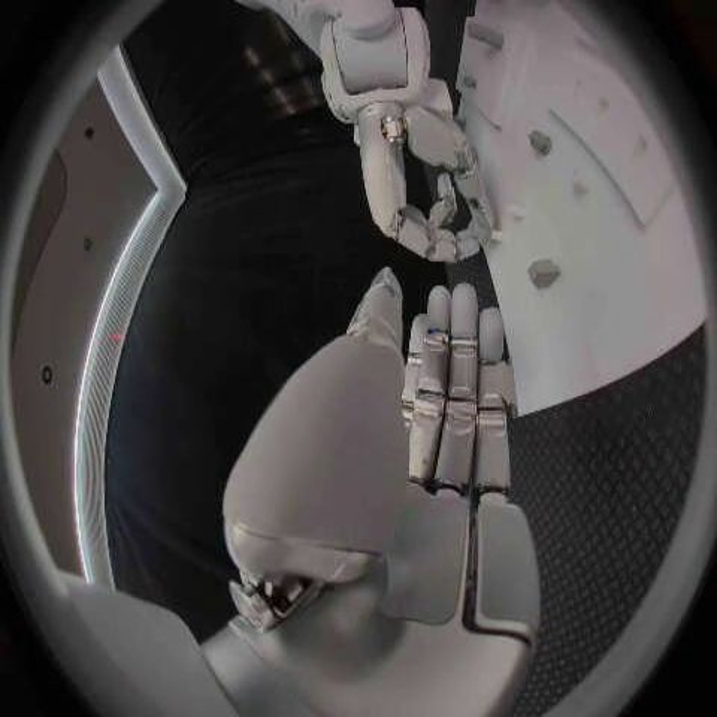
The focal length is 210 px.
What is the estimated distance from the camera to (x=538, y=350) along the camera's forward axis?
133 mm

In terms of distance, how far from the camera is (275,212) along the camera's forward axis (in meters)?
0.941

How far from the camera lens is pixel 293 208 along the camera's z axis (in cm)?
93.3

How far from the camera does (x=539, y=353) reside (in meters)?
0.131

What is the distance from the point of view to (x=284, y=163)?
113.5cm

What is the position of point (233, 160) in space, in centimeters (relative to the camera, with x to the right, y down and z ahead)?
(-107.8, -133.9, 120.3)

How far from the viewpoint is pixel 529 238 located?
129 mm

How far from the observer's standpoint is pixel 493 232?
167mm

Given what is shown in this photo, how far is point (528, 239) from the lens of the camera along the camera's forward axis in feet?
0.431

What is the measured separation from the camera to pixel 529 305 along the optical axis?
142 millimetres
